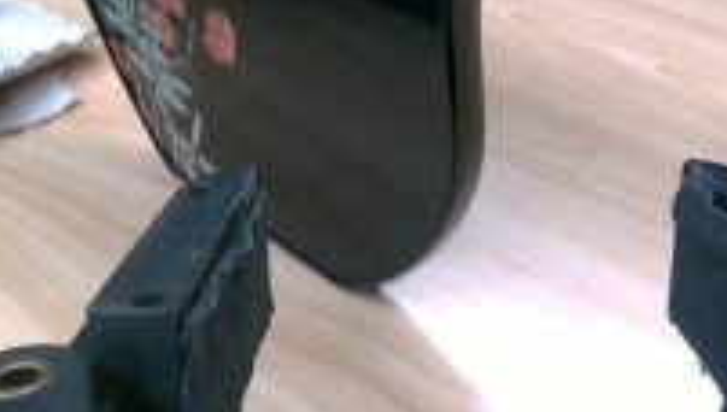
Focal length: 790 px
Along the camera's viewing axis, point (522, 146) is 30.6 centimeters out.
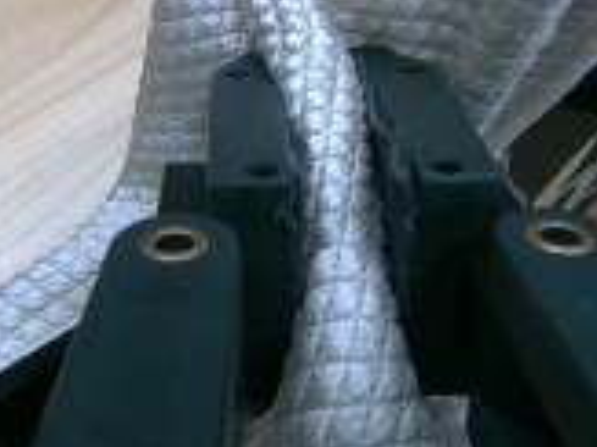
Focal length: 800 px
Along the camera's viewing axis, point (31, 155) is 21.4 centimeters out.
